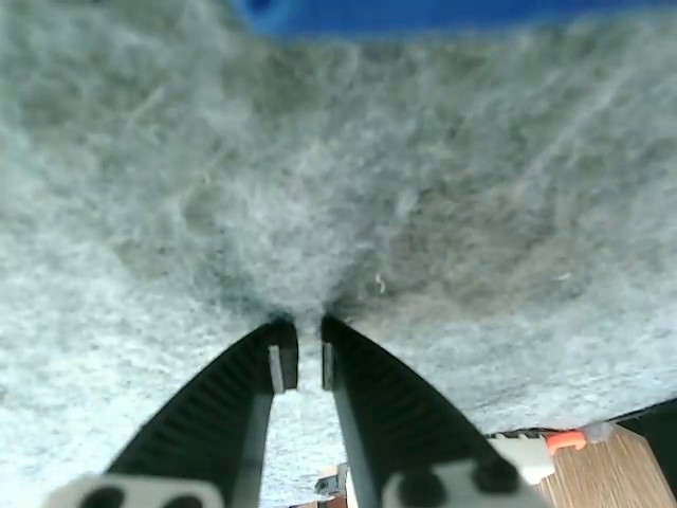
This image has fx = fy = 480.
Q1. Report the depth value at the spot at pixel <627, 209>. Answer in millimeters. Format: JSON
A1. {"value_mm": 84}

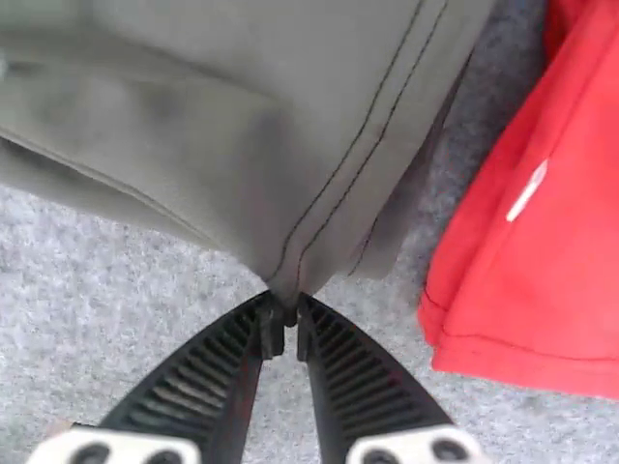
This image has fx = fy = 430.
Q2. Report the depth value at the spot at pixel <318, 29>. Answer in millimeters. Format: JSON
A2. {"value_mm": 133}

